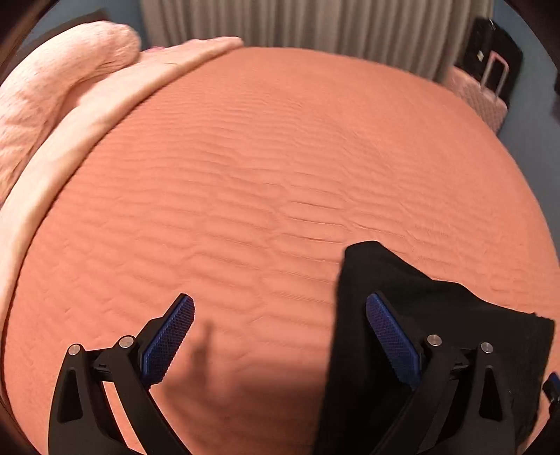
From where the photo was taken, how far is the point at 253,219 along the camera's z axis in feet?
0.597

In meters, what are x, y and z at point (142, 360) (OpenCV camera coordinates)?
(-0.050, 0.045, 0.058)

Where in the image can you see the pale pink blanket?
(53, 90)

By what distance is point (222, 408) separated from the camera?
10.6 centimetres

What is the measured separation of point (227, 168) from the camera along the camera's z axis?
0.215 meters

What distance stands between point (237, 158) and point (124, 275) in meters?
0.163

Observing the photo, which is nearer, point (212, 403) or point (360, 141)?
point (212, 403)

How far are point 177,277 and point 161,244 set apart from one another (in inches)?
1.42

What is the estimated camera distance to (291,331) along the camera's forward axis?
137 millimetres

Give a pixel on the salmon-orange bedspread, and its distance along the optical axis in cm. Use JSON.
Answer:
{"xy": [266, 168], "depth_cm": 21.6}

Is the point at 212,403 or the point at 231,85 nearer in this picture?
the point at 212,403

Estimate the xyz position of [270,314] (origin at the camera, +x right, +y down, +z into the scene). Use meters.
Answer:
(-0.007, 0.053, 0.143)

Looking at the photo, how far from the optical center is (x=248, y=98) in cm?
31.2

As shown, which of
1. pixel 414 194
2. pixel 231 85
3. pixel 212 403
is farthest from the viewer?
pixel 231 85

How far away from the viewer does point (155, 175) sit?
8.24 inches

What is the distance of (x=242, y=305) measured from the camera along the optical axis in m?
0.145

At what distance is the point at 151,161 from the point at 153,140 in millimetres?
52

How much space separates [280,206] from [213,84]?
14.18 inches

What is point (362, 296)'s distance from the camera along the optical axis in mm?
135
